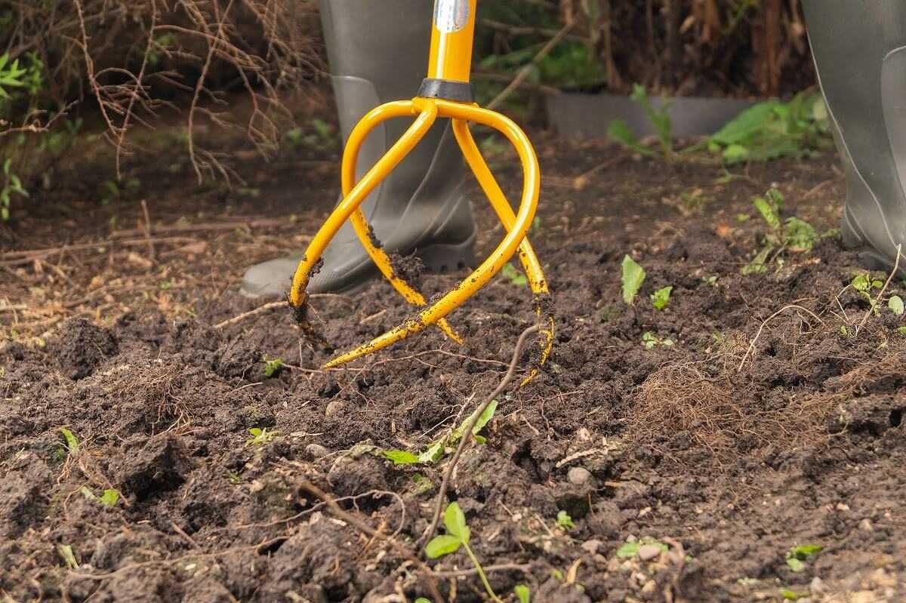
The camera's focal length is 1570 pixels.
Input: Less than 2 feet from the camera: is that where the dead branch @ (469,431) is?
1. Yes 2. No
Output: 2. No
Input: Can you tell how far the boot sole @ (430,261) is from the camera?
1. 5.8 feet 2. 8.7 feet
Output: 1. 5.8 feet
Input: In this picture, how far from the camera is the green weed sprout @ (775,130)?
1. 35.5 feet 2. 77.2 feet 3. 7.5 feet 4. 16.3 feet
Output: 3. 7.5 feet
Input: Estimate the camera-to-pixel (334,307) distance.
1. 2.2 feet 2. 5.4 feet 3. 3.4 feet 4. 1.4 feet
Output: 2. 5.4 feet
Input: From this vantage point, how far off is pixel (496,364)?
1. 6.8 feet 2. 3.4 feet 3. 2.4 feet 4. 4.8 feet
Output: 4. 4.8 feet
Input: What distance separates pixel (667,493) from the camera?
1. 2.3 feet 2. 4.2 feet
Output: 2. 4.2 feet
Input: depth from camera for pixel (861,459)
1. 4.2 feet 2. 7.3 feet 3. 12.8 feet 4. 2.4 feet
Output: 1. 4.2 feet
